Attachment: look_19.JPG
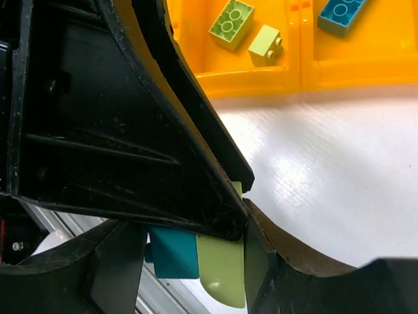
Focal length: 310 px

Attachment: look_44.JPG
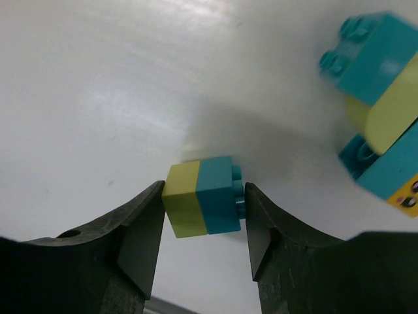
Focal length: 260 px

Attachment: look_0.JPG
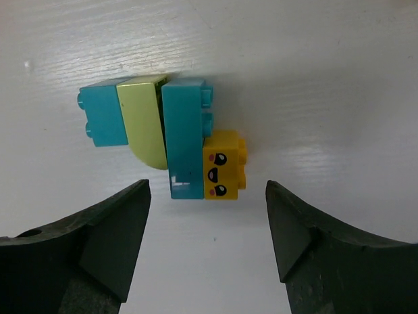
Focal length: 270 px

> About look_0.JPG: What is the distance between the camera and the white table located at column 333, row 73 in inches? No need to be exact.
6
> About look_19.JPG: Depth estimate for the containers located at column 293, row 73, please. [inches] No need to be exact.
12
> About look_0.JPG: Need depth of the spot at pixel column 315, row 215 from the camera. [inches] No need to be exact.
4
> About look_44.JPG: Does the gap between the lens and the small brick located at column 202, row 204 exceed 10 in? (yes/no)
no
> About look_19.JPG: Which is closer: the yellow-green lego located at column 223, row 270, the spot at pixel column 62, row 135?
spot at pixel column 62, row 135
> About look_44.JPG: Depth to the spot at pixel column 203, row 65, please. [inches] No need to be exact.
6
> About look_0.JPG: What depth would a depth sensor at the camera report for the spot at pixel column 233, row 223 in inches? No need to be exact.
8
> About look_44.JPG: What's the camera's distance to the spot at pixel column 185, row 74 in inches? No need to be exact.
6
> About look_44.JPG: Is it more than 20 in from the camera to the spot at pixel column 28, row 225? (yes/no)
no
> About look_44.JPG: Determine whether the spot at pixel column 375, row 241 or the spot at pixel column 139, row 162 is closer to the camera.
spot at pixel column 375, row 241
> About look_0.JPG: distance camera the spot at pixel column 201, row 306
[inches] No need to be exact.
9
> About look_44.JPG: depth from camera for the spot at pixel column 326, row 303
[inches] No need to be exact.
2
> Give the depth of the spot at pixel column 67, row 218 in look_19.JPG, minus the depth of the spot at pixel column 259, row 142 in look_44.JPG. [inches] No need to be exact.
9
